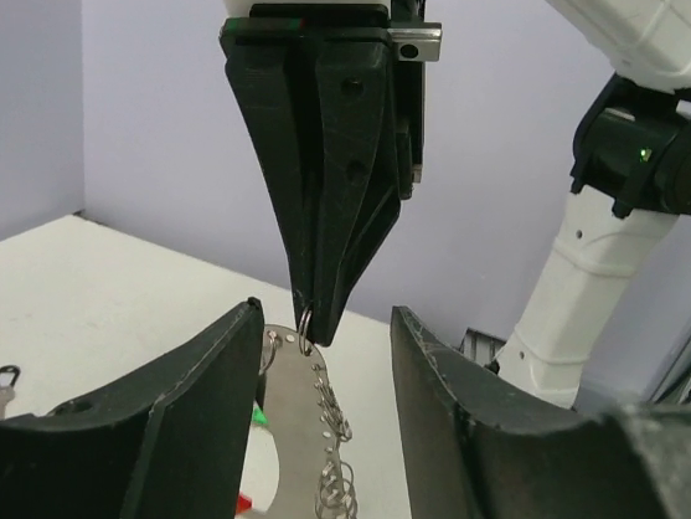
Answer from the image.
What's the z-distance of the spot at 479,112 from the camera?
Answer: 67.0 cm, roughly.
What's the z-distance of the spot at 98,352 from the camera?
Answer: 58.0 cm, roughly.
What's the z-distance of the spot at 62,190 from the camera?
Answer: 85.2 cm, roughly.
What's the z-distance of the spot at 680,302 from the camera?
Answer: 68.2 cm, roughly.
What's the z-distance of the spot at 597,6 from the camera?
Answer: 27.3 cm, roughly.
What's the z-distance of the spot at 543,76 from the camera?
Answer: 63.2 cm, roughly.
